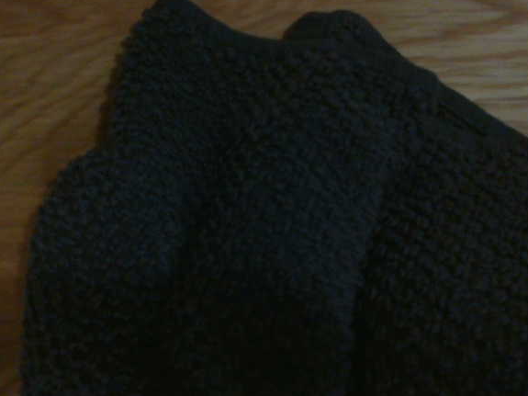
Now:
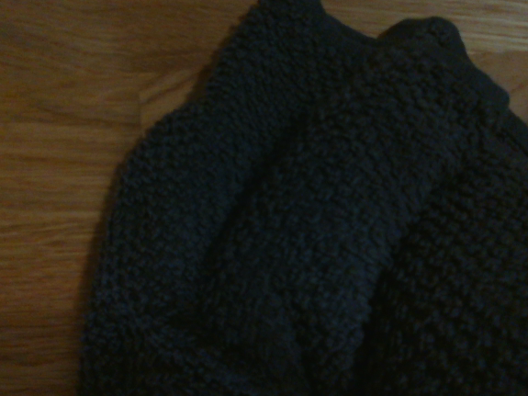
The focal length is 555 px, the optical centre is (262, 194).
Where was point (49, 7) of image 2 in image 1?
out of view
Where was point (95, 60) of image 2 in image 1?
out of view
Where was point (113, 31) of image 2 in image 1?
out of view
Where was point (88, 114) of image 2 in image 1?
out of view
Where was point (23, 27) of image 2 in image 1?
out of view
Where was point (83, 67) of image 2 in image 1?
out of view
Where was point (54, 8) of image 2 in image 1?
out of view
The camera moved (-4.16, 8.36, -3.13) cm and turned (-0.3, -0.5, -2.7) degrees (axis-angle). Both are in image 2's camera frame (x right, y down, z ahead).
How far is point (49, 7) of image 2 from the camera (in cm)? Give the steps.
In image 1: out of view, so can't triangulate
Depth: about 18.9 cm
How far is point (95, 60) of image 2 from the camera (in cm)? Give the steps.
In image 1: out of view, so can't triangulate
Depth: about 18.5 cm
